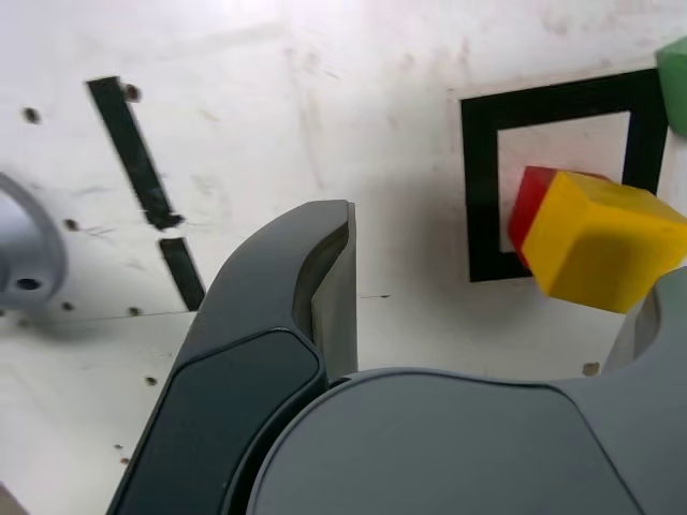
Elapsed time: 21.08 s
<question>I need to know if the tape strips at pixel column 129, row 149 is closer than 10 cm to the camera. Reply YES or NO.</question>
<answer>NO</answer>
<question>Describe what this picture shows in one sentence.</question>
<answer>A grey robot gripper is over a marked white surface with black tape on it and a few coloured blocks to the right.</answer>
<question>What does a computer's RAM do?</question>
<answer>Temporarily holds data in use</answer>
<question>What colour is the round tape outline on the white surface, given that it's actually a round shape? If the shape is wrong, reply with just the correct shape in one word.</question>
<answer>Square</answer>
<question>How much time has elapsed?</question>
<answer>The elapsed time is 21.08 s.</answer>
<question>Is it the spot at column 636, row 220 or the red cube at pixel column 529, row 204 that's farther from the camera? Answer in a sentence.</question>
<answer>Between the red cube at pixel column 529, row 204 and the spot at column 636, row 220, the one that lies farther from the camera is the red cube at pixel column 529, row 204.</answer>
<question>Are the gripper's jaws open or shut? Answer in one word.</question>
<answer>Open</answer>
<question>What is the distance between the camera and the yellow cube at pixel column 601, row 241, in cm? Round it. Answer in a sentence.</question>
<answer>The depth at the yellow cube at pixel column 601, row 241 is 15 cm.</answer>
